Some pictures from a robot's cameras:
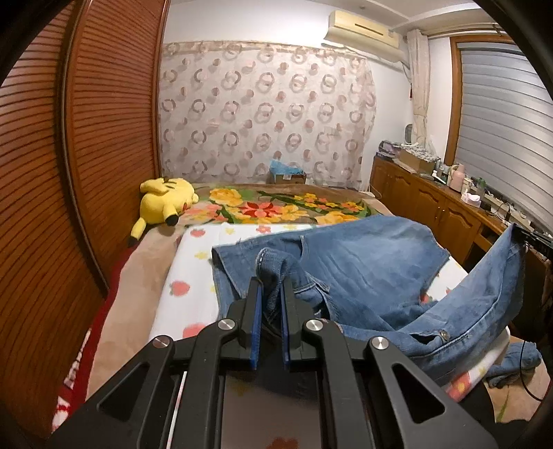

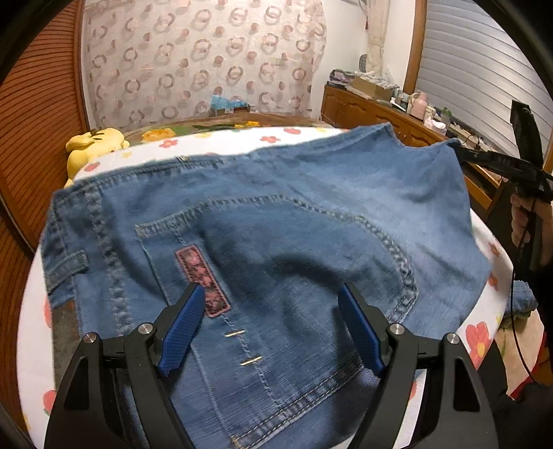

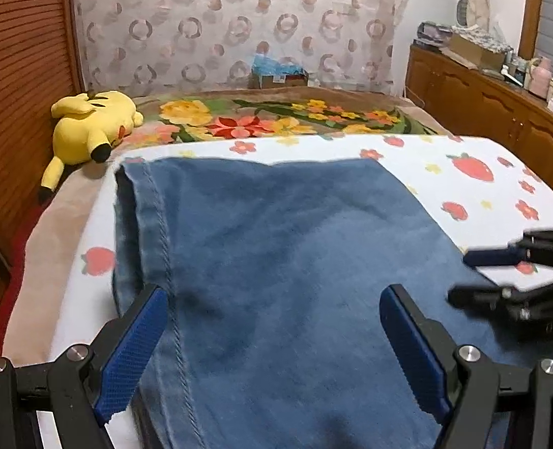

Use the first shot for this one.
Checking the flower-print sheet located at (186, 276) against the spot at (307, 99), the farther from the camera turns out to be the spot at (307, 99).
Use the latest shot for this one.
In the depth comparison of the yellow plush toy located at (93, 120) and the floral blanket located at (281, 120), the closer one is the yellow plush toy.
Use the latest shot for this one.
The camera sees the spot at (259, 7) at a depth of 5 ft.
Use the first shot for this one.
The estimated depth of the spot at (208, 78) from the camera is 5 ft.
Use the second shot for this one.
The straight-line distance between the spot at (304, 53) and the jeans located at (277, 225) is 7 ft.
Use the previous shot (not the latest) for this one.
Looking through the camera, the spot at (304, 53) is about 5 ft away.
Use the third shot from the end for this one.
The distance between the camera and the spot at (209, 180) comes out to 6 ft.
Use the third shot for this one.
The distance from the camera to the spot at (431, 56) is 5 ft.
